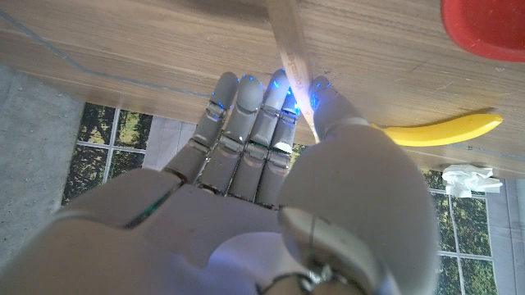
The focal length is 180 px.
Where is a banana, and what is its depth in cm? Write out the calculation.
Location: (453, 131)
Endpoints: (437, 124), (439, 145)
Size in pixels = √((439 - 437)² + (145 - 124)²) = 21 px
Actual size ≈ 3.4 cm
Distance from the camera = focal length · actual size / size in pixels = 180 · 3.4 / 21 = 29.1 cm
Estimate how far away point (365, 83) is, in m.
0.25
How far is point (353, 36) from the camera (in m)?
0.19
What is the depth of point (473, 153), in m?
0.44
